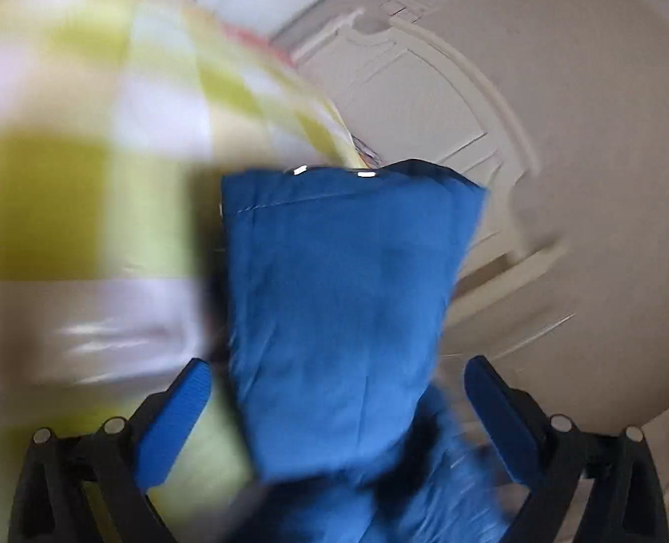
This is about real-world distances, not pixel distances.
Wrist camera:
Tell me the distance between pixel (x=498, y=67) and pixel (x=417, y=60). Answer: ~35.9 centimeters
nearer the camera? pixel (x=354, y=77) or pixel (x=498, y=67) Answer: pixel (x=498, y=67)
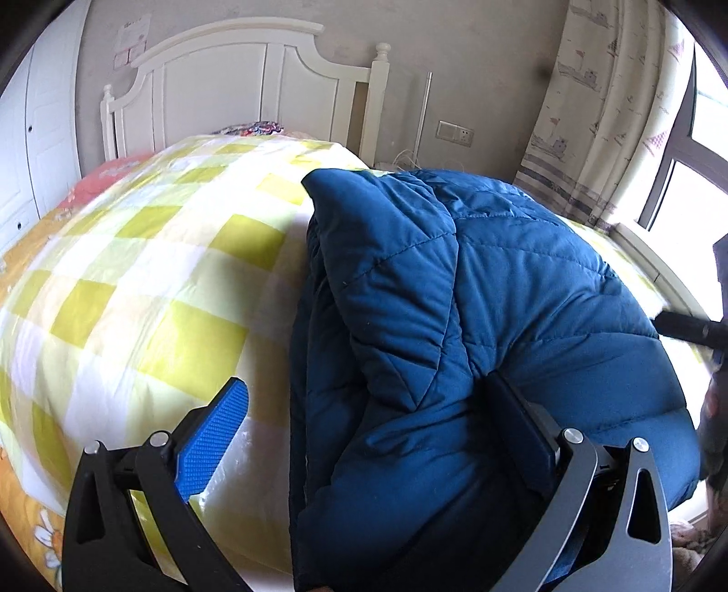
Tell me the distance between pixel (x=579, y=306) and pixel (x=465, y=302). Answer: ~6.7 centimeters
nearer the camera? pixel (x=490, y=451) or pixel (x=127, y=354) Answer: pixel (x=490, y=451)
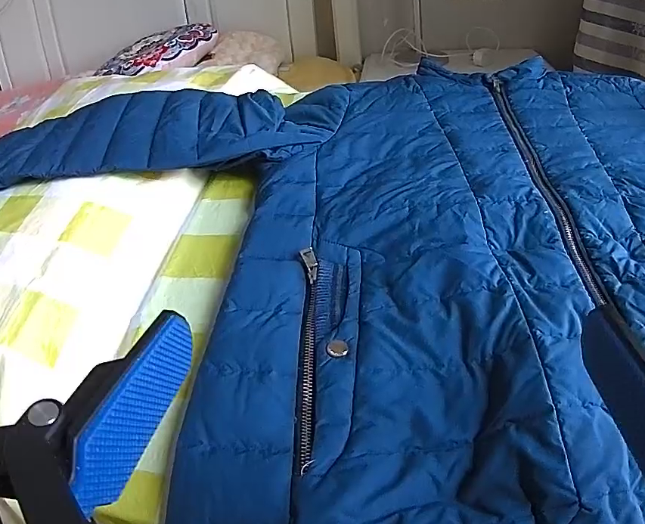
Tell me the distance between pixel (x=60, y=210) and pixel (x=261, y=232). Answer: ~22.5 centimeters
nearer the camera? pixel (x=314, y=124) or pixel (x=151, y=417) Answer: pixel (x=151, y=417)
